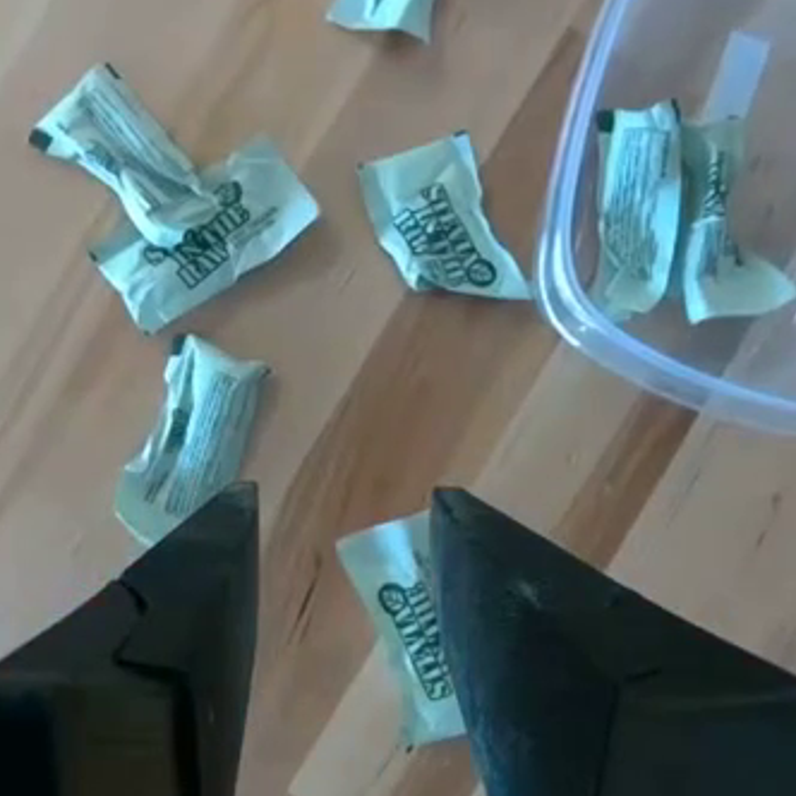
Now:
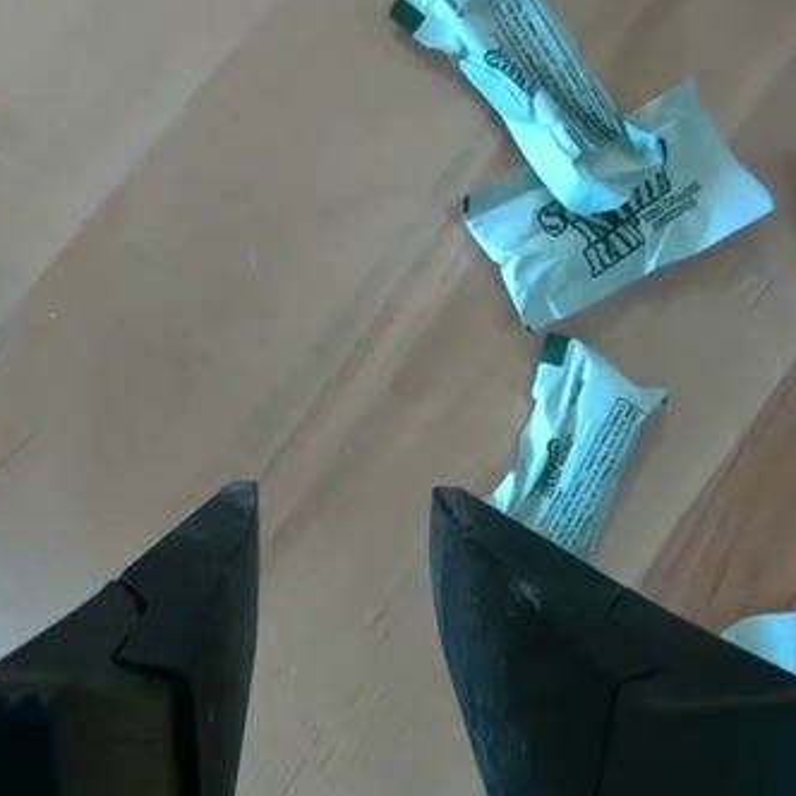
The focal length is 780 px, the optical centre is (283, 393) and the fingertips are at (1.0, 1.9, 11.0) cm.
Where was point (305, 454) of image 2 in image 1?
[10, 442]
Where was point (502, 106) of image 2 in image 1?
[109, 184]
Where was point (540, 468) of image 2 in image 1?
[170, 430]
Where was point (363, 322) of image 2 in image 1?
[42, 344]
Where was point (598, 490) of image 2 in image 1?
[211, 441]
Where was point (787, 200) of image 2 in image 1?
[353, 206]
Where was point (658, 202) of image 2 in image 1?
[242, 227]
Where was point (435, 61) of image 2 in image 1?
[63, 164]
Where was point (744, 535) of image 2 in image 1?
[364, 463]
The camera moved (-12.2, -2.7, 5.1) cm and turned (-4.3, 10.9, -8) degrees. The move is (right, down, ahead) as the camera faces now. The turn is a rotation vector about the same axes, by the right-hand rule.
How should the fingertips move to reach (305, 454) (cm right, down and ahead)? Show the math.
Match in image 1: (10, 442)
Lens distortion: small
With the camera's turn undone = (10, 442) rotated by (4.3, -10.9, 8) degrees = (-171, 332)
Shift in x = -171 - 305 = -476 px
Pixels from centre = -171 - 283 = -454 px
Depth = (focal length × move right - pixels from centre × move ahead) / shift = (780 × (-12.2) - (-454) × 5.1) / (-476) = (-9516 - (-2315.4)) / (-476) = -7200.6 / (-476) = 15.1 cm
Right of the camera = (x - centre x) × depth / focal length = (305 - 283) × 15.1 / 780 = 0.4 cm
Down from the camera = (y - centre y) × depth / focal length = (454 - 393) × 15.1 / 780 = 1.2 cm
Offset = (right, down, depth) - fingertips = (0.4, 1.2, 15.1) - (1.0, 1.9, 11.0) = (-0.6, -0.7, 4.1) cm
Between the fingers? no
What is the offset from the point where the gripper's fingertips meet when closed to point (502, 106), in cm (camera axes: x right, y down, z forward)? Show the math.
Match in image 1: (109, 184)
Lens distortion: small
With the camera's turn undone = (109, 184) rotated by (4.3, -10.9, 8) degrees = (-23, 70)
Shift in x = -23 - 502 = -525 px
Pixels from centre = -23 - 283 = -306 px
Depth = (focal length × move right - pixels from centre × move ahead) / shift = (780 × (-12.2) - (-306) × 5.1) / (-525) = (-9516 - (-1560.6)) / (-525) = -7955.4 / (-525) = 15.2 cm
Right of the camera = (x - centre x) × depth / focal length = (502 - 283) × 15.2 / 780 = 4.3 cm
Down from the camera = (y - centre y) × depth / focal length = (106 - 393) × 15.2 / 780 = -5.6 cm
Offset = (right, down, depth) - fingertips = (4.3, -5.6, 15.2) - (1.0, 1.9, 11.0) = (3.3, -7.5, 4.2) cm
Between the fingers? no
